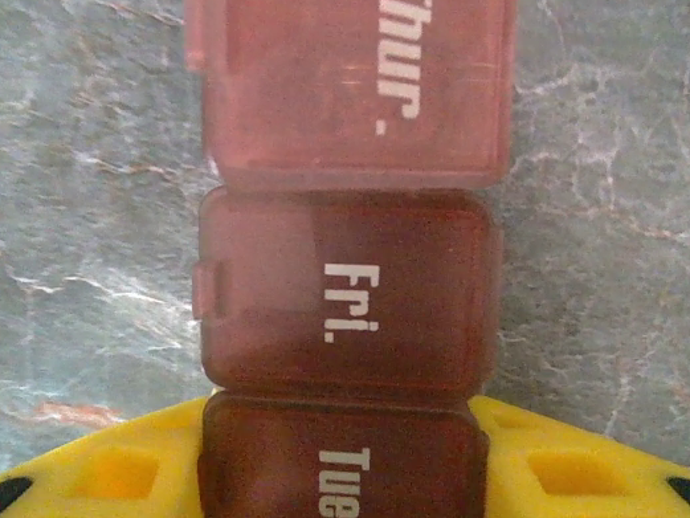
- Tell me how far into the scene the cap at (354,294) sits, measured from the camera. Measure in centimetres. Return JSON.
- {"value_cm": 6.6}
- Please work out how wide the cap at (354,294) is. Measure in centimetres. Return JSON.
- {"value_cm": 2.7}
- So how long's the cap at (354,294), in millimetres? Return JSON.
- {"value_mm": 41}
